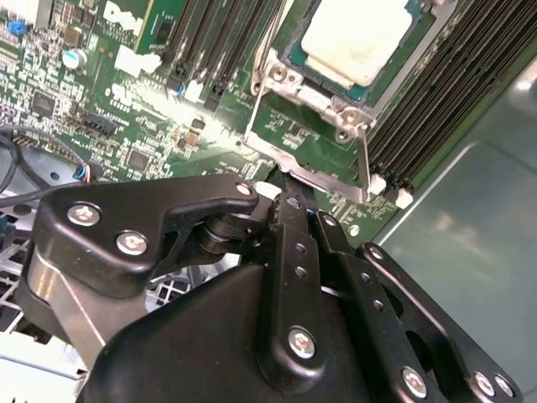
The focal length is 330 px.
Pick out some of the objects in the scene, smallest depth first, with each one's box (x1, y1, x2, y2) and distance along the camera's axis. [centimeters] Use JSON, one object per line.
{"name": "black microchip", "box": [154, 21, 174, 44], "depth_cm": 15.1}
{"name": "blue connector", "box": [8, 20, 28, 35], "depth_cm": 16.0}
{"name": "black microchip", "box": [72, 7, 85, 24], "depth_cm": 16.2}
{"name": "black microchip", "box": [81, 13, 95, 29], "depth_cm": 16.3}
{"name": "black memory slot", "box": [162, 0, 197, 63], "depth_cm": 16.4}
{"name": "black memory slot", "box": [175, 0, 222, 79], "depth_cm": 16.6}
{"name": "black memory slot", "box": [370, 0, 537, 186], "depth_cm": 17.0}
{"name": "black memory slot", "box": [196, 0, 246, 82], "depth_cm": 17.2}
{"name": "black memory slot", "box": [205, 0, 284, 111], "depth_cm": 17.3}
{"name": "green motherboard", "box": [0, 0, 479, 245], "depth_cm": 17.9}
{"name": "black microchip", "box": [69, 101, 79, 116], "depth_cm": 18.5}
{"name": "black microchip", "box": [31, 92, 55, 118], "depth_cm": 18.5}
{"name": "black microchip", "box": [191, 119, 206, 130], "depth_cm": 19.1}
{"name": "black microchip", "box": [128, 150, 149, 171], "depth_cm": 20.3}

